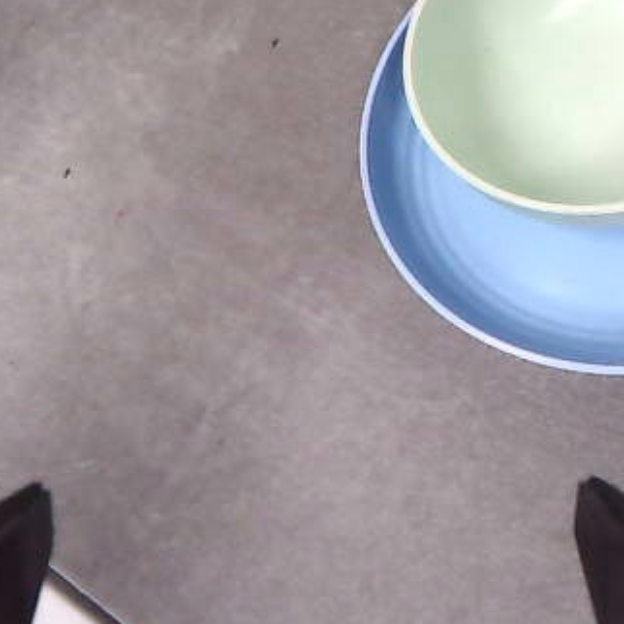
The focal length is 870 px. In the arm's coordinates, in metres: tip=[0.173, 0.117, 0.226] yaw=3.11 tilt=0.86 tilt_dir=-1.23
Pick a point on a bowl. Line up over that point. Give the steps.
Bowl: pixel (619, 35)
Spot straight below the gripper: (544, 616)
Offset right in the image ≈ 0.052 m
Offset up in the image ≈ 0.217 m
Image right, in the arm's axes = (cos(yaw), sin(yaw)) = (cos(3.11), sin(3.11)) = (-1.000, 0.032)
Image up, in the arm's axes = (-sin(yaw), cos(yaw)) = (-0.032, -1.000)
Move = offset right * image right + offset up * image up = 0.052 * (-1.000, 0.032) + 0.217 * (-0.032, -1.000) = (-0.059, -0.215) m
Target = tip + move = (0.173, 0.117) + (-0.059, -0.215) = (0.114, -0.098) m
Distance to move = sqrt((-0.059)^2 + (-0.215)^2) = 0.223 m
Lined up before moving (within 0.02 m)? 0.223 >= 0.02, so no
